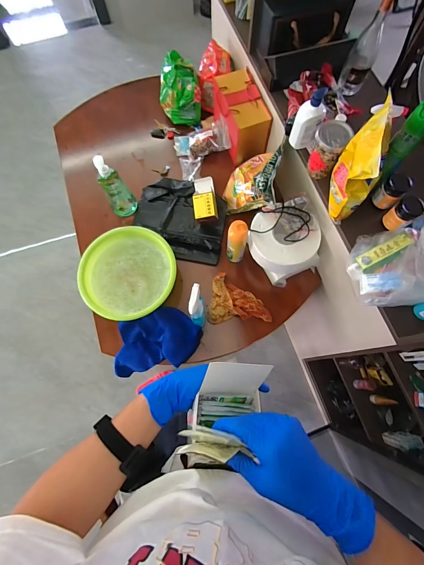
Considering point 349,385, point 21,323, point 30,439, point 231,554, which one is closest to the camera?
point 231,554

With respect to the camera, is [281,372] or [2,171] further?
[2,171]

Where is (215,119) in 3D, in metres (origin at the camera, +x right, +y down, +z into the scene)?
(0.015, -0.687, 1.215)

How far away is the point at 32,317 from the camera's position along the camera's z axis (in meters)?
1.707

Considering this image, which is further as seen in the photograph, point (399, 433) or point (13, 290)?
point (13, 290)

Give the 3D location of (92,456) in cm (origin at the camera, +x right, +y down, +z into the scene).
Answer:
(-14.5, 21.2, 35.0)

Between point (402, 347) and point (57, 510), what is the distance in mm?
817

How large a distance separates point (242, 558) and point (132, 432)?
0.198 m

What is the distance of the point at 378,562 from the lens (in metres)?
0.270

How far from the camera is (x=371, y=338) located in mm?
874

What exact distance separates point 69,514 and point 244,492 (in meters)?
0.195

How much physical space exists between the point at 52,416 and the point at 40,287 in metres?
0.742

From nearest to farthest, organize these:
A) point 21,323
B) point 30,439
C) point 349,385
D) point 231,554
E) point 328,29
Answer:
point 231,554
point 328,29
point 349,385
point 30,439
point 21,323

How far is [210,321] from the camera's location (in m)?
1.006

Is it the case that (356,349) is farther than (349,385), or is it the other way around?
(349,385)

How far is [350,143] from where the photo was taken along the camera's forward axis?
737 millimetres

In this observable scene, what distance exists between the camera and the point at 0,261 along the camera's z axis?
1770 millimetres

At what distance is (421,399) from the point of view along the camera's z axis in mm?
787

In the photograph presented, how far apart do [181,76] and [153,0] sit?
5.015 ft

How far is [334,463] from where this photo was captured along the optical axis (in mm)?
1465

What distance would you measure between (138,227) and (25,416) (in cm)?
129.3

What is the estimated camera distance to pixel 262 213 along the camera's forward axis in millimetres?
970

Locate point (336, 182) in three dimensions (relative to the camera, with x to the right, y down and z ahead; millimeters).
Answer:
(353, -282, 817)
